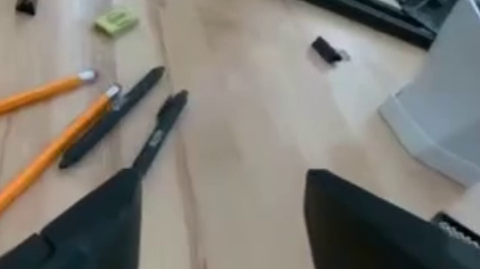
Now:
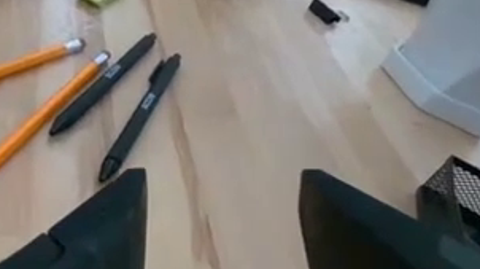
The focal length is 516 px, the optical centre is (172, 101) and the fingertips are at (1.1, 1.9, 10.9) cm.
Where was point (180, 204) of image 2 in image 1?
[180, 246]
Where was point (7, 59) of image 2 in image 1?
[23, 88]
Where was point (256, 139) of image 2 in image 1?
[256, 181]
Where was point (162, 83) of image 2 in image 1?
[170, 120]
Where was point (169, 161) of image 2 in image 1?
[172, 201]
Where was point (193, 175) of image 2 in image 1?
[194, 217]
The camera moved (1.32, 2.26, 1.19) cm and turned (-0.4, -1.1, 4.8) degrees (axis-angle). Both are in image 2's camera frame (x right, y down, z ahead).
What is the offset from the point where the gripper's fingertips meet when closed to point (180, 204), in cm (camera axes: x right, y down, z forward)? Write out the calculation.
Same point in image 1: (180, 246)
Lens distortion: small
Corrected for the turn = (180, 246) rotated by (0.4, 1.1, -4.8) degrees = (202, 241)
Disparity in y = 241 - 204 = 37 px
Pixels from centre = 241 - 101 = 140 px
Depth = (focal length * move down - pixels from centre * move ahead) / disparity = (516 * 2.26 - 140 * 1.19) / 37 = (1166.16 - 166.6) / 37 = 999.56 / 37 = 27.0 cm
Right of the camera = (x - centre x) * depth / focal length = (180 - 172) * 27.0 / 516 = 0.4 cm
Down from the camera = (y - centre y) * depth / focal length = (204 - 101) * 27.0 / 516 = 5.4 cm
Offset = (right, down, depth) - fingertips = (0.4, 5.4, 27.0) - (1.1, 1.9, 10.9) = (-0.7, 3.5, 16.1) cm
Would the fingertips close on that exact spot? no
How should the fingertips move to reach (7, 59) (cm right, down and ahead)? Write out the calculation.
Same point in image 1: (23, 88)
Lens distortion: small
Corrected for the turn = (23, 88) rotated by (0.4, 1.1, -4.8) degrees = (33, 97)
Disparity in y = 97 - 59 = 38 px
Pixels from centre = 97 - 101 = -4 px
Depth = (focal length * move down - pixels from centre * move ahead) / disparity = (516 * 2.26 - (-4) * 1.19) / 38 = (1166.16 - (-4.76)) / 38 = 1170.92 / 38 = 30.8 cm
Right of the camera = (x - centre x) * depth / focal length = (7 - 172) * 30.8 / 516 = -9.8 cm
Down from the camera = (y - centre y) * depth / focal length = (59 - 101) * 30.8 / 516 = -2.5 cm
Offset = (right, down, depth) - fingertips = (-9.8, -2.5, 30.8) - (1.1, 1.9, 10.9) = (-10.9, -4.4, 19.9) cm
Would the fingertips close on that exact spot? no
